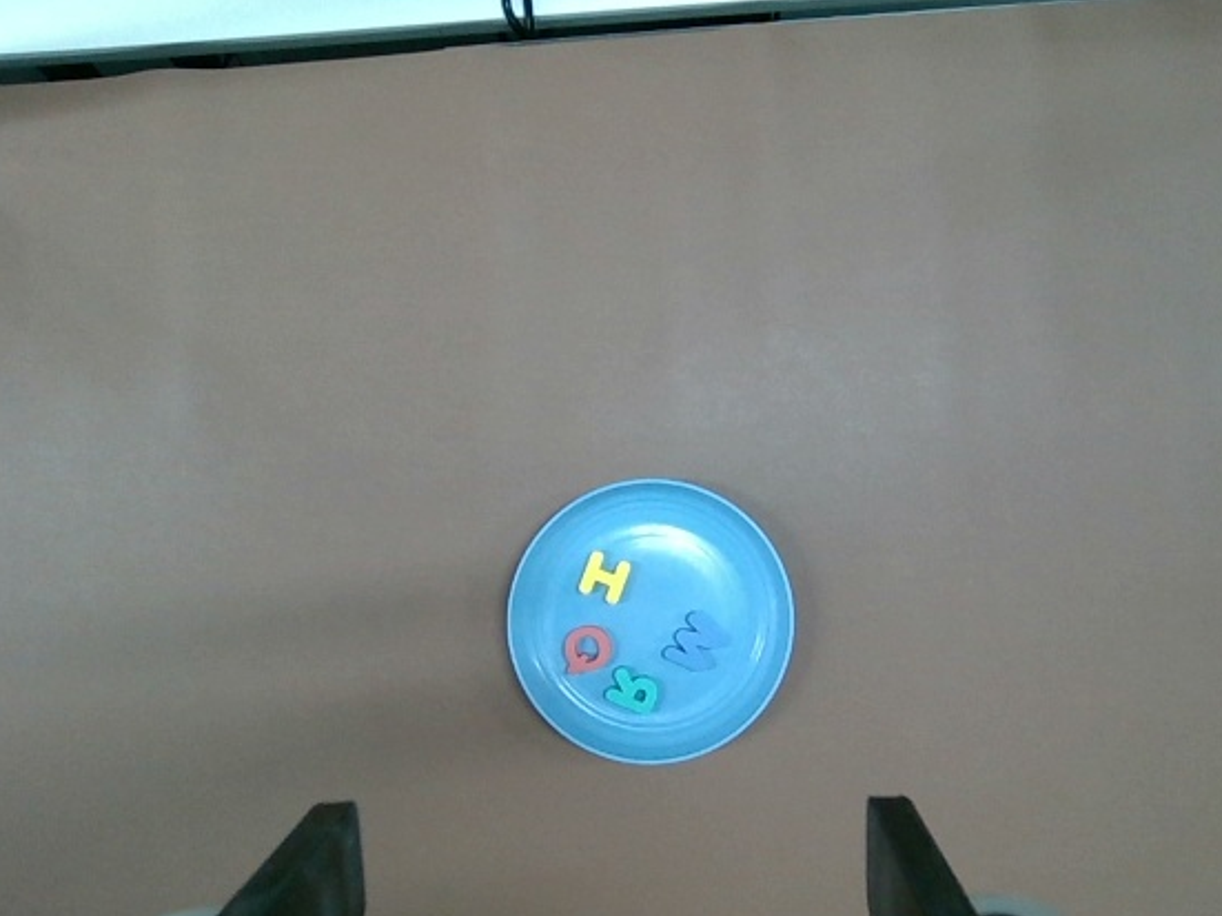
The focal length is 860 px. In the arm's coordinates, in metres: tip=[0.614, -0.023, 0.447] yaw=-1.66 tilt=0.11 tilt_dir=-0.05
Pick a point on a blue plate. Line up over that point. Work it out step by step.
Blue plate: pixel (650, 595)
Where the gripper would land: (654, 576)
Offset right in the picture: about -0.003 m
Offset up in the picture: about -0.013 m
Picture right, in the arm's axes = (cos(yaw), sin(yaw)) = (cos(-1.66), sin(-1.66)) = (-0.089, -0.996)
Picture up, in the arm's axes = (-sin(yaw), cos(yaw)) = (0.996, -0.089)
Move = offset right * picture right + offset up * picture up = -0.003 * (-0.089, -0.996) + (-0.013) * (0.996, -0.089) = (-0.013, 0.004) m
Target = tip + move = (0.614, -0.023) + (-0.013, 0.004) = (0.601, -0.019) m
Distance to move = sqrt((-0.013)^2 + 0.004^2) = 0.014 m
Lined up before moving (within 0.02 m)? 0.014 < 0.02, so yes
